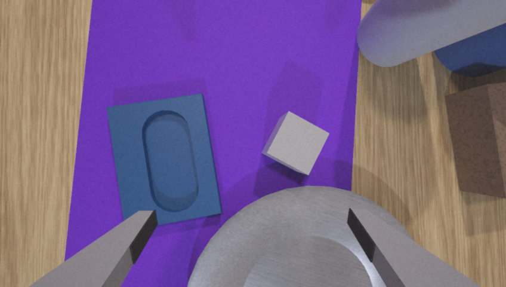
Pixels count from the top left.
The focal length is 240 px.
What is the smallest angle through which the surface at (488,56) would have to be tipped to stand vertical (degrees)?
0
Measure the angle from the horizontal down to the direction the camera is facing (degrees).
85
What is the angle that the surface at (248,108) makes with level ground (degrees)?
0
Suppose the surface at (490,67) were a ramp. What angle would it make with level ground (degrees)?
90
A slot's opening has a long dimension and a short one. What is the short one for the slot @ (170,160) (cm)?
3.4
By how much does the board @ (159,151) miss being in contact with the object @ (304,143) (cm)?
3.7
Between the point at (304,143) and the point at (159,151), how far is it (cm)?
10.6
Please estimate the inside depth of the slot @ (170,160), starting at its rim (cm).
0.7
